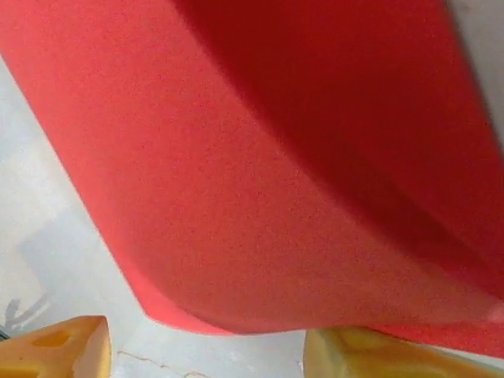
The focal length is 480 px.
> The red paper sheet at (234,57) — how much sideways and how much up or down to line up? Give it in cm. Answer in a sentence.
To aim the arm at the red paper sheet at (234,57), jog it 0.4 cm right and 5.5 cm up.
